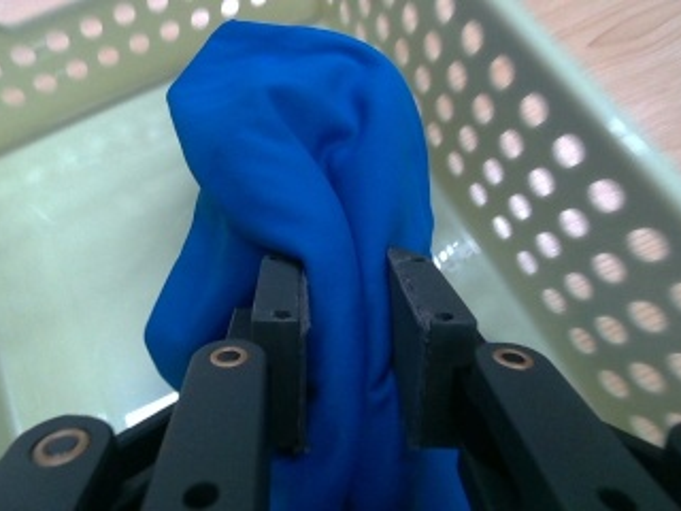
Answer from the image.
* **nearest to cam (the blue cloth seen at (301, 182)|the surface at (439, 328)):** the surface at (439, 328)
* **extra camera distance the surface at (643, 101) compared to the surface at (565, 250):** 7 cm
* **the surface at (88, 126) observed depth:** 21 cm
